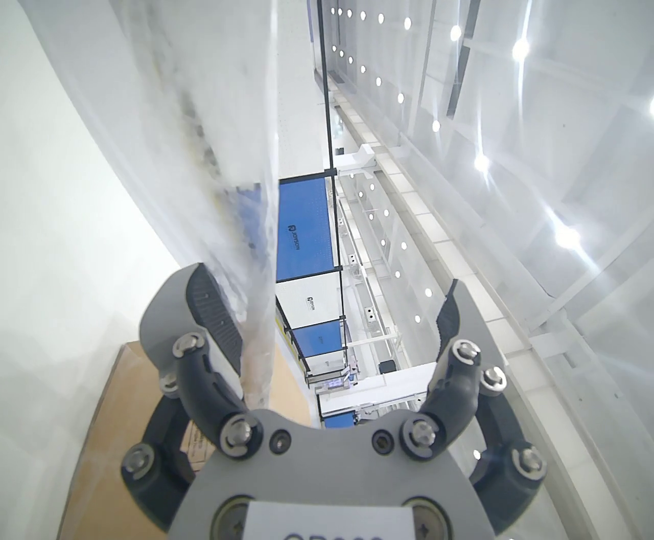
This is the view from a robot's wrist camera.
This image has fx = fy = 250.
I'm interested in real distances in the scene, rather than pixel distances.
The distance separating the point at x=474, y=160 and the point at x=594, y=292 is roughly 5.59 m.
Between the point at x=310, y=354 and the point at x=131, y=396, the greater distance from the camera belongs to the point at x=310, y=354.
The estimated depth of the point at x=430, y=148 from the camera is 10.52 m.
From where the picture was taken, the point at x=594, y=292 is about 5.80 m away.
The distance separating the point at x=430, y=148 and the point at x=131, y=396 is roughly 12.45 m.
